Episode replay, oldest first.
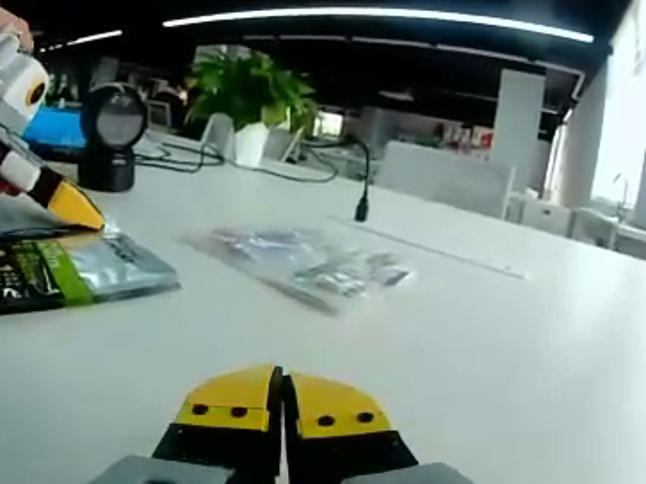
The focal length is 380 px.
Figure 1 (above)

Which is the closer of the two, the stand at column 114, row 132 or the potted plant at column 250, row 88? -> The stand.
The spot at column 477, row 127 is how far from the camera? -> 195.4 inches.
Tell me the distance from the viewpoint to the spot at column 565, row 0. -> 95.4 inches.
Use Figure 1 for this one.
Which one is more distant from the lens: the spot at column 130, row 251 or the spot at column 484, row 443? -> The spot at column 130, row 251.
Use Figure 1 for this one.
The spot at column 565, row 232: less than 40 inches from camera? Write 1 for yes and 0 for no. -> 0
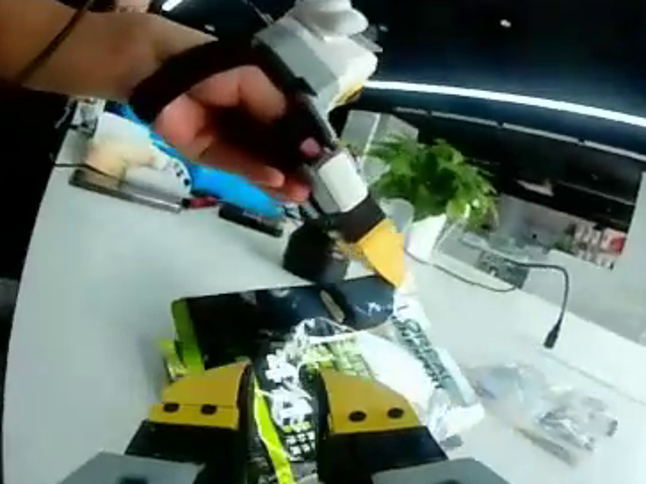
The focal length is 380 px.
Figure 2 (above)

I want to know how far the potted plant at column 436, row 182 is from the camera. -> 35.1 inches.
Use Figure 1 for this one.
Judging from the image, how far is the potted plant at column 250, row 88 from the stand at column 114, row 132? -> 21.2 inches.
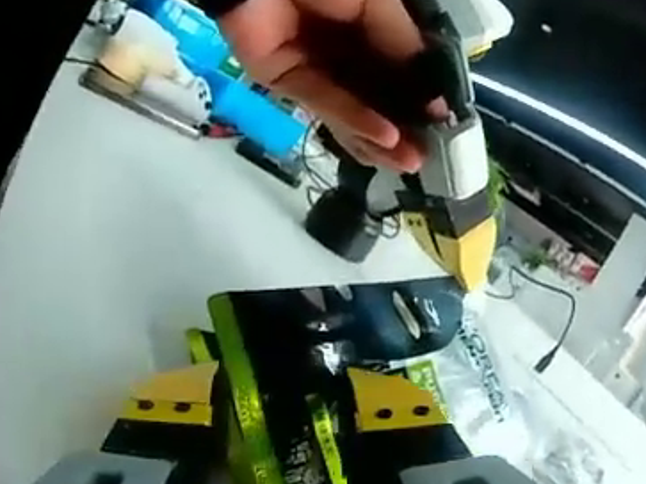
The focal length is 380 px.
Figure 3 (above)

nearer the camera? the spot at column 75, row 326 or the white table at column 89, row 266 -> The spot at column 75, row 326.
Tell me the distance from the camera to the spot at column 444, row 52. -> 5.4 inches.
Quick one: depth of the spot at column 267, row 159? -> 20.6 inches.
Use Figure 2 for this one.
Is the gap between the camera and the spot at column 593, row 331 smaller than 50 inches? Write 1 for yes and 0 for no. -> 1
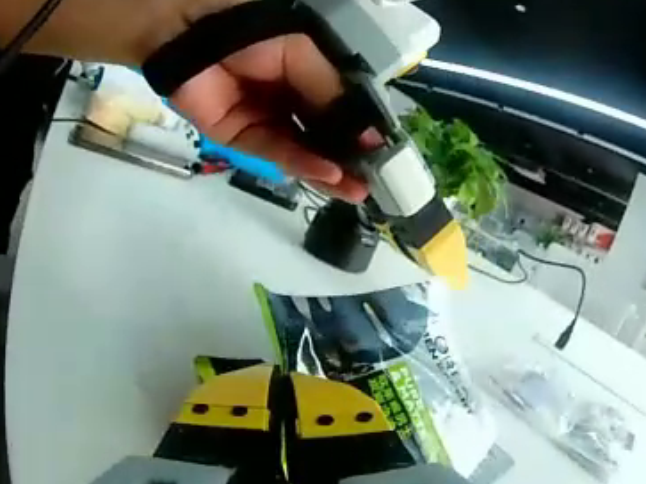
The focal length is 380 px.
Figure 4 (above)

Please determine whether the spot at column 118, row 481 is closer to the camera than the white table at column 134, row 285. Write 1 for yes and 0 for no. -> 1
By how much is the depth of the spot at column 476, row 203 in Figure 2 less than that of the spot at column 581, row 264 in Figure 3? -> 141.9 inches.
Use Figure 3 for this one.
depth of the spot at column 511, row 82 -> 142.2 inches.
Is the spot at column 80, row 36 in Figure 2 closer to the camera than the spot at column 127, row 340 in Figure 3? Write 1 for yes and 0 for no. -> 0
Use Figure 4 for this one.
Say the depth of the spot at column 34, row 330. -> 4.9 inches.
